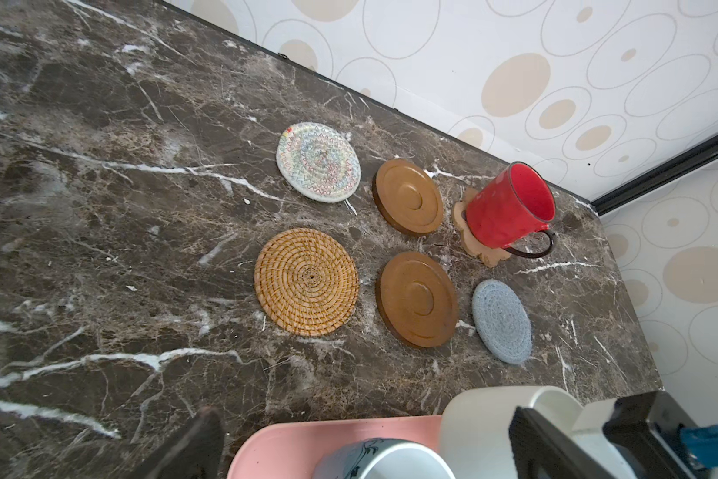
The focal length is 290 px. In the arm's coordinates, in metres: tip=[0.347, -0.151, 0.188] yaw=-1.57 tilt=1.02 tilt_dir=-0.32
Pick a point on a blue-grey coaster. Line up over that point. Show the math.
Blue-grey coaster: at (502, 320)
Where the gripper would land: (265, 427)
Error right in the picture ≈ 0.295 m
Error up in the picture ≈ 0.118 m
Picture right, in the arm's axes = (cos(yaw), sin(yaw)) = (cos(-1.57), sin(-1.57)) = (0.001, -1.000)
Picture up, in the arm's axes = (-sin(yaw), cos(yaw)) = (1.000, 0.001)
Move = error right × picture right + error up × picture up = 0.295 × (0.001, -1.000) + 0.118 × (1.000, 0.001) = (0.118, -0.295) m
Target = tip + move = (0.347, -0.151) + (0.118, -0.295) = (0.465, -0.446) m
Distance to move = √(0.118² + (-0.295)²) = 0.318 m
Lined up before moving (within 0.02 m)? 0.318 ≥ 0.02, so no
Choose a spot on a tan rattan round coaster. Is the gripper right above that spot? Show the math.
Tan rattan round coaster: at (305, 269)
Where the gripper would land: (265, 427)
Error right in the picture ≈ 0.020 m
Error up in the picture ≈ 0.132 m
Picture right, in the arm's axes = (cos(yaw), sin(yaw)) = (cos(-1.57), sin(-1.57)) = (0.001, -1.000)
Picture up, in the arm's axes = (-sin(yaw), cos(yaw)) = (1.000, 0.001)
Move = error right × picture right + error up × picture up = 0.020 × (0.001, -1.000) + 0.132 × (1.000, 0.001) = (0.132, -0.020) m
Target = tip + move = (0.347, -0.151) + (0.132, -0.020) = (0.479, -0.171) m
Distance to move = √(0.132² + (-0.020)²) = 0.134 m
Lined up (within 0.02 m)? 0.134 ≥ 0.02, so no
